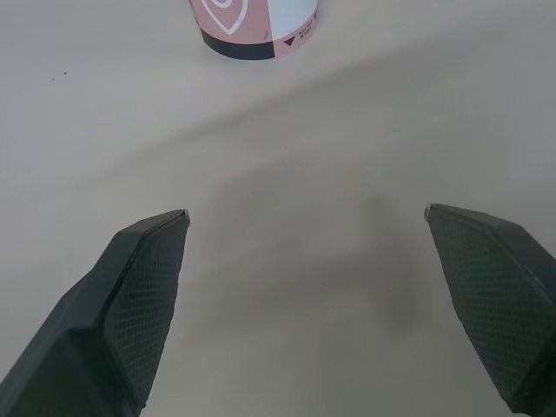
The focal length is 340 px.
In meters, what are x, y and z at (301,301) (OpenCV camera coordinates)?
(0.008, 0.031, 0.114)

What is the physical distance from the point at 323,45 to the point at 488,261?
0.15 metres

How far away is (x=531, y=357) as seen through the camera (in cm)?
6.1

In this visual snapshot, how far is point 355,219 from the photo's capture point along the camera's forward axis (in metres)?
0.13

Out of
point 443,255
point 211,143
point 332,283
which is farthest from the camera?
point 211,143

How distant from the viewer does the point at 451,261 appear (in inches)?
3.48

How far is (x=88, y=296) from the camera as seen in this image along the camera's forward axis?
60mm

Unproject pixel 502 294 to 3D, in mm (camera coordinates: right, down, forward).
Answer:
(45, 17, 67)

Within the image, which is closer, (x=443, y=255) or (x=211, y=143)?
(x=443, y=255)

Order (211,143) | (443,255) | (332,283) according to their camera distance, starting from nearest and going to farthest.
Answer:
(443,255)
(332,283)
(211,143)

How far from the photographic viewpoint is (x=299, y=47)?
185 mm

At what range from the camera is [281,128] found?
0.523 feet

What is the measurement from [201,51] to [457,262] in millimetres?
167

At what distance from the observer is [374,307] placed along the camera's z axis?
0.11 metres

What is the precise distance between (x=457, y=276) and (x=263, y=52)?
0.15m

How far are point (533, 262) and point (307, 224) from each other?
80 millimetres

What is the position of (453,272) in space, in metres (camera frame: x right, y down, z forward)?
(0.045, 0.017, 0.087)

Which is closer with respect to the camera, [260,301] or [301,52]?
[260,301]

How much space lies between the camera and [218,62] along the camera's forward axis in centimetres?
18.3

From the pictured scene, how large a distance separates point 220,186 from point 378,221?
2.60 inches

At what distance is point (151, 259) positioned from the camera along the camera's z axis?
0.241ft

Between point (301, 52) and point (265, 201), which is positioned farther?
point (301, 52)
